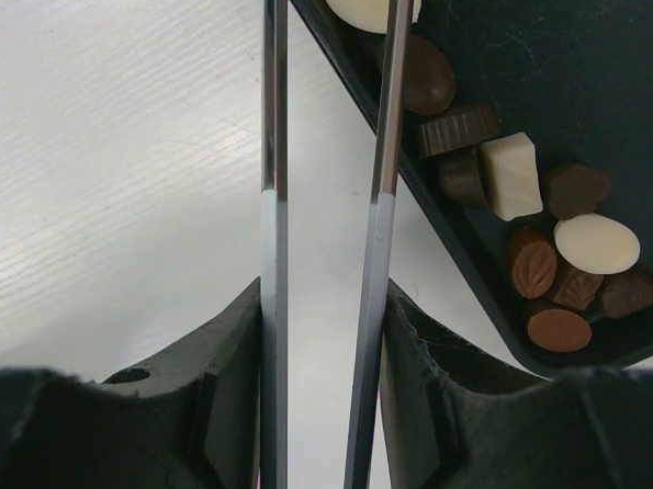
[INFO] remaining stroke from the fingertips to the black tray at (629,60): 0.10 m
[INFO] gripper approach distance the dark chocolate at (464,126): 0.07 m
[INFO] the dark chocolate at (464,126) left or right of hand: Right
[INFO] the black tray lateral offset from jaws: 0.13 m to the right
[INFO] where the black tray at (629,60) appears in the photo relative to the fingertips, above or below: Above
